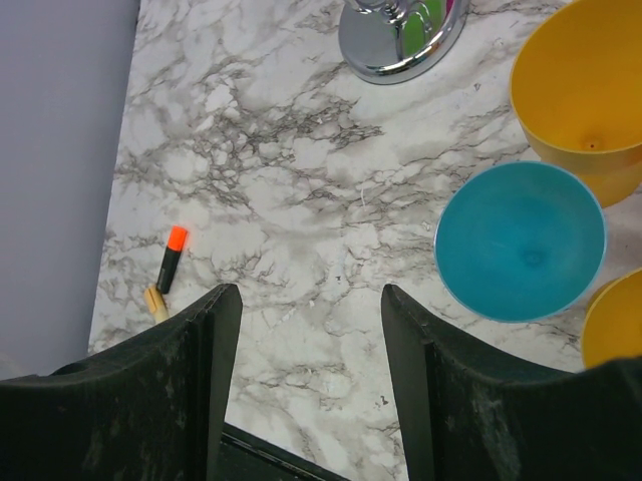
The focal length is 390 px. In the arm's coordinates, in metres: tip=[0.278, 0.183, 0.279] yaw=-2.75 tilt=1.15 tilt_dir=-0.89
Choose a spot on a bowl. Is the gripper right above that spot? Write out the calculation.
Bowl: at (503, 219)
Spot straight below the gripper: (473, 307)
Offset right in the image ≈ 0.050 m
Offset up in the image ≈ 0.052 m
Image right, in the arm's axes = (cos(yaw), sin(yaw)) = (cos(-2.75), sin(-2.75)) = (-0.924, -0.382)
Image up, in the arm's axes = (-sin(yaw), cos(yaw)) = (0.382, -0.924)
Move = offset right · image right + offset up · image up = 0.050 · (-0.924, -0.382) + 0.052 · (0.382, -0.924) = (-0.026, -0.067) m
Goal = tip + move = (0.278, 0.183) + (-0.026, -0.067) = (0.252, 0.116) m
Distance to move = √((-0.026)² + (-0.067)²) = 0.072 m
Lined up (within 0.02 m)? 0.072 ≥ 0.02, so no
